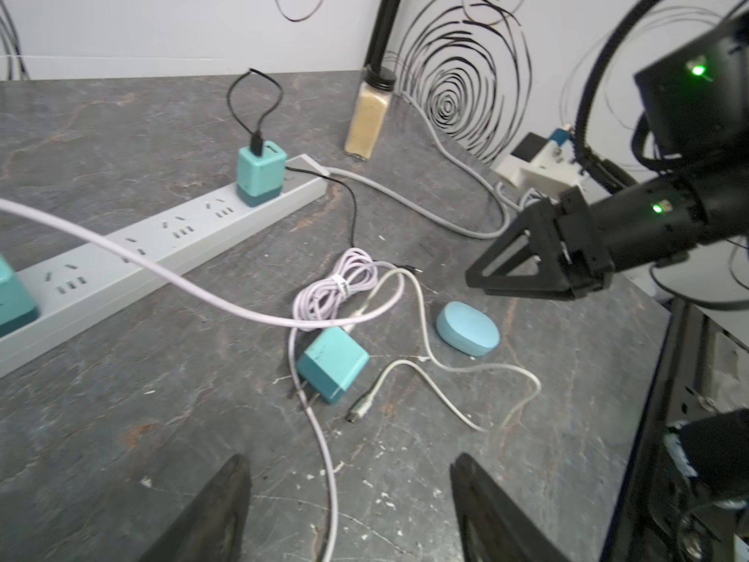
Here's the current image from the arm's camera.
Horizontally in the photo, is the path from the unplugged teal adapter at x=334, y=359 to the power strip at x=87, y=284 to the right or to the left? left
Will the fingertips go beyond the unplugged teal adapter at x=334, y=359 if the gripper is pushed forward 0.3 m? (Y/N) Y
